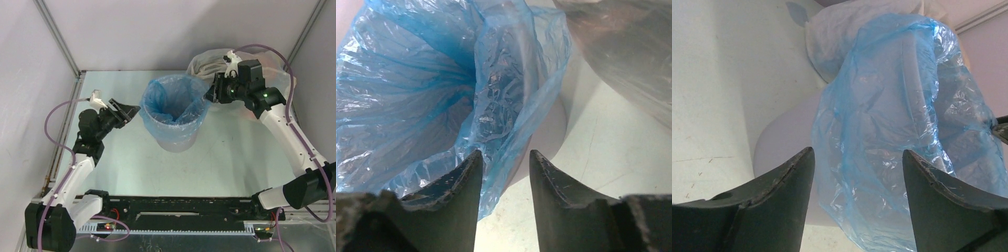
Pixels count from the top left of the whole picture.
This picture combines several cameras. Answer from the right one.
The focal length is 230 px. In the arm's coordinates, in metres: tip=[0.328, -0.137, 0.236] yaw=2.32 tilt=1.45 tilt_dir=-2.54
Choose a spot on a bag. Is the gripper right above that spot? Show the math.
Bag: at (899, 115)
Where the gripper would land: (714, 197)
Error right in the picture ≈ 0.026 m
Error up in the picture ≈ 0.033 m
Picture right, in the arm's axes = (cos(yaw), sin(yaw)) = (cos(2.32), sin(2.32)) = (-0.681, 0.732)
Picture up, in the arm's axes = (-sin(yaw), cos(yaw)) = (-0.732, -0.681)
Move = error right × picture right + error up × picture up = 0.026 × (-0.681, 0.732) + 0.033 × (-0.732, -0.681) = (-0.042, -0.003) m
Target = tip + move = (0.328, -0.137) + (-0.042, -0.003) = (0.286, -0.140) m
Length of the move = √((-0.042)² + (-0.003)²) = 0.042 m
Lined up (within 0.02 m)? 0.042 ≥ 0.02, so no
